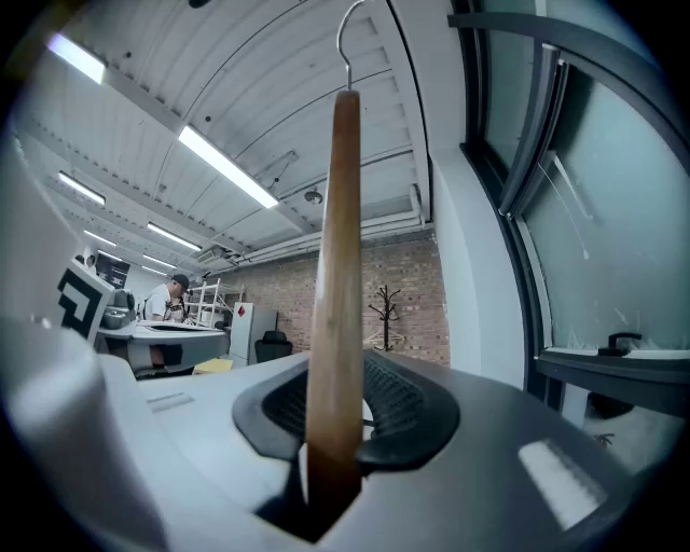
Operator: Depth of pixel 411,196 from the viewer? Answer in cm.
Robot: about 177.1 cm
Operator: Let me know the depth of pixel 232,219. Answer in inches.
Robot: about 95.3 in
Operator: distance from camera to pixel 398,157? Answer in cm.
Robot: about 143.9 cm
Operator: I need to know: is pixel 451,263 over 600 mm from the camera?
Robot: yes
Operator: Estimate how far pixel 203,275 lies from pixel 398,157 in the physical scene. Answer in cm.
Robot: about 516.0 cm
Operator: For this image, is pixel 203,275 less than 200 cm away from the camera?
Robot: no
